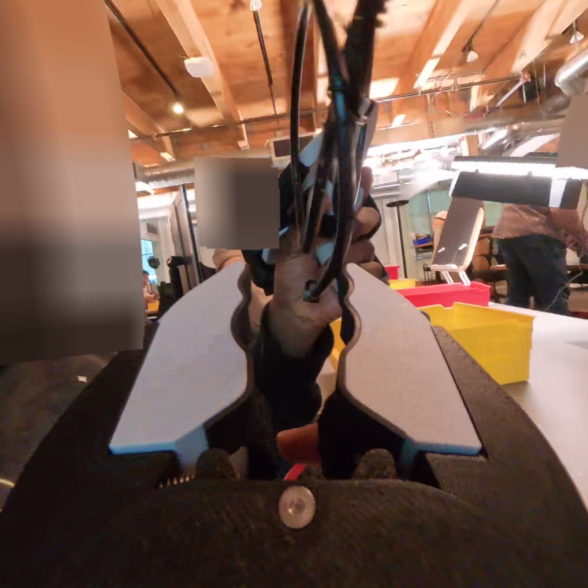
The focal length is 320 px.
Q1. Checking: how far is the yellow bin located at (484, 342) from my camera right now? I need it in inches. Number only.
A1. 18.8

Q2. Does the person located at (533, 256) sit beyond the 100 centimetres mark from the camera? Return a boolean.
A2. True

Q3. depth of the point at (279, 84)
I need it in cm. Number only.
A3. 416.0

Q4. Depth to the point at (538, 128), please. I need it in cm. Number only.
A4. 445.4

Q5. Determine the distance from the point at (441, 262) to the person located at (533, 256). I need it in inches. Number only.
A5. 44.1

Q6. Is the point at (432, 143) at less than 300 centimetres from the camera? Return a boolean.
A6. False

